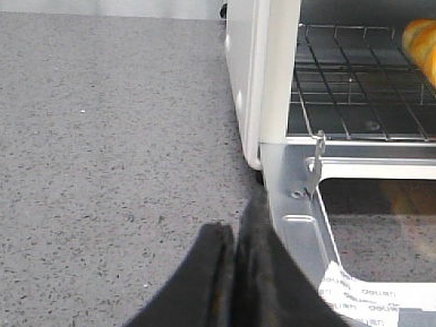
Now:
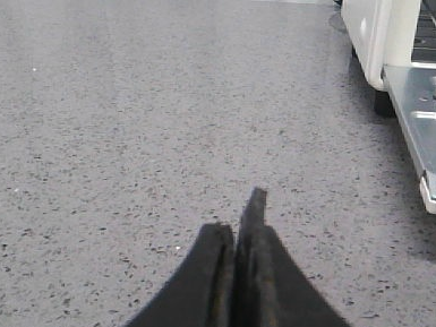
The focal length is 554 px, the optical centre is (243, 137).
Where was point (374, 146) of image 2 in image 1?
hidden
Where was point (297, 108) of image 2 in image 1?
[178, 181]
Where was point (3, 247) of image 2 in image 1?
out of view
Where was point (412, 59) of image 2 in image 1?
[287, 134]
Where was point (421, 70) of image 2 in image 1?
[296, 149]
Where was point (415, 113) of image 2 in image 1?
[286, 217]
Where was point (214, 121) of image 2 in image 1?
[89, 211]
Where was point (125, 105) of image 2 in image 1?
out of view
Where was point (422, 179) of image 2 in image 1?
hidden
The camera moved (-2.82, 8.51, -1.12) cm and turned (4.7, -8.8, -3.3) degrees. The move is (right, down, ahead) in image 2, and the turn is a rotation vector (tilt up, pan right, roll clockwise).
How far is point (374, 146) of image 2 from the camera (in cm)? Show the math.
Same point in image 1: hidden, so can't triangulate
Estimated depth ≈ 35.6 cm
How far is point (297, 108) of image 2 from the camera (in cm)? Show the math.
Same point in image 1: (178, 181)
Lens distortion: small
Without the rotation = (178, 181) rotated by (-4.7, 8.8, 3.3) degrees = (259, 225)
Parallax in y = 225 − 108 = 117 px
Pixels from centre = 225 − 137 = 88 px
Depth = (focal length × move down − pixels from centre × move ahead) ÷ parallax = (554 × 8.51 − 88 × (-1.12)) ÷ 117 = (4714.54 − (-98.56)) ÷ 117 = 4813.1 ÷ 117 = 41.1 cm
